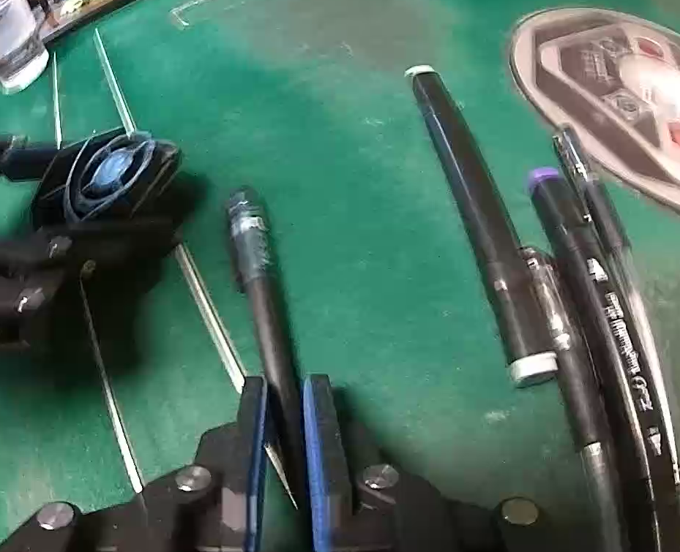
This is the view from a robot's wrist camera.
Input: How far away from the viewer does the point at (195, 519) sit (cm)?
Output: ~7.0 centimeters.
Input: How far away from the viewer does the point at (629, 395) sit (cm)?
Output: ~10.6 centimeters.
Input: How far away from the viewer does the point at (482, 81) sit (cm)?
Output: ~20.5 centimeters.
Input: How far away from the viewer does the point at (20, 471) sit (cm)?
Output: ~12.2 centimeters.
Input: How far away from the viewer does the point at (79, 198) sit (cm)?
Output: ~15.2 centimeters.
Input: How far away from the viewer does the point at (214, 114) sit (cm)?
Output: ~21.5 centimeters.
